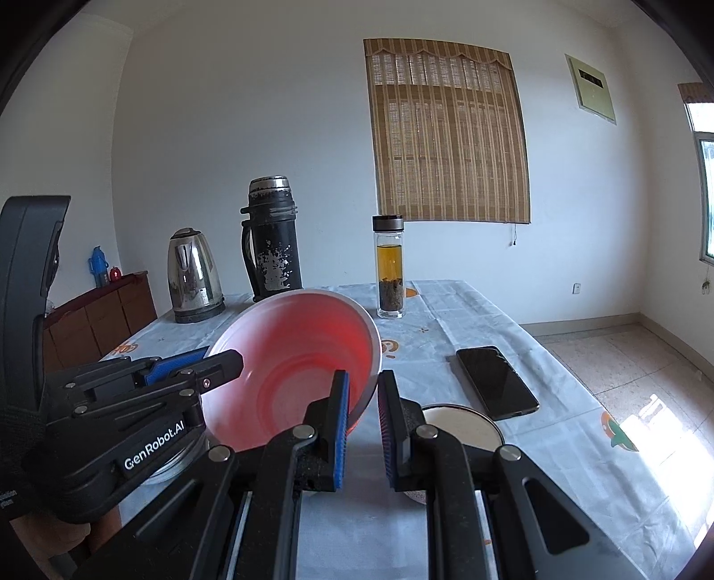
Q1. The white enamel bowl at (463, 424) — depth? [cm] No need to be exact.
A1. 23 centimetres

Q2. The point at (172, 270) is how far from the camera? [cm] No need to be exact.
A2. 58 centimetres

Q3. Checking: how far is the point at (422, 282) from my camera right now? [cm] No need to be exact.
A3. 79 centimetres

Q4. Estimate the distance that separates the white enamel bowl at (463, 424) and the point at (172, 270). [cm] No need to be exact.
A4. 70 centimetres

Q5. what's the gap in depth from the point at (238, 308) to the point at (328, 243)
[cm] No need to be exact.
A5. 107 centimetres

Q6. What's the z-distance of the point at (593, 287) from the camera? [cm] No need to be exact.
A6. 172 centimetres

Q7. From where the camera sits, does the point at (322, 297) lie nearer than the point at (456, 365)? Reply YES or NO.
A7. YES

